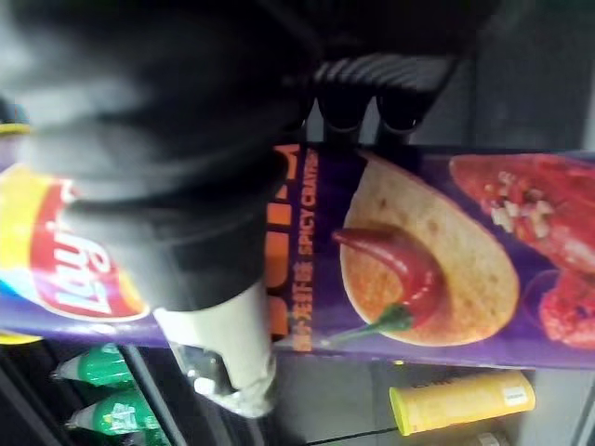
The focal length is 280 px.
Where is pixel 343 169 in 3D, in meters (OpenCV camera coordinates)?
(0.016, -0.019, 0.086)

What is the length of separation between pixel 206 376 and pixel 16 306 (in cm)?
6.6

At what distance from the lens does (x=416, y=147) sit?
0.296 ft

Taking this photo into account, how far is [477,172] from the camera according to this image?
8.4cm

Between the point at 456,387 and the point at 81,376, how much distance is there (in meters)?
0.610

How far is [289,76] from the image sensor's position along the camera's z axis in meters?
0.054

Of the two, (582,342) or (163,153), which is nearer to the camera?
(163,153)

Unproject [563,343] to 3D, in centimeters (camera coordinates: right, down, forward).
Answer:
(7.7, 3.1, 7.8)

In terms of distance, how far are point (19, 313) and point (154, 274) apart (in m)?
0.066

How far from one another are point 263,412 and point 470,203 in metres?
0.087

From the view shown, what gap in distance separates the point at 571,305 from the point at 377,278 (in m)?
0.053

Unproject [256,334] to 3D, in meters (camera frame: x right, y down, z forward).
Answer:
(-0.009, 0.026, 0.071)

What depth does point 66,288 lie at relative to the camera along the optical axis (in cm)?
8.3

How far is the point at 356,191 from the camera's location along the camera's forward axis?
84 millimetres

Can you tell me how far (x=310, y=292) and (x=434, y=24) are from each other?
7.1cm

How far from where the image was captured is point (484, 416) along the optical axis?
1.324ft

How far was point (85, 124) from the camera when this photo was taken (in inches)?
1.71

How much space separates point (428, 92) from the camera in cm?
8.3

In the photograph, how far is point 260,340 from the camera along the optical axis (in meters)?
0.073

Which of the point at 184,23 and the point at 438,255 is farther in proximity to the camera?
the point at 438,255

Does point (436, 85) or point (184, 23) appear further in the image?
point (436, 85)
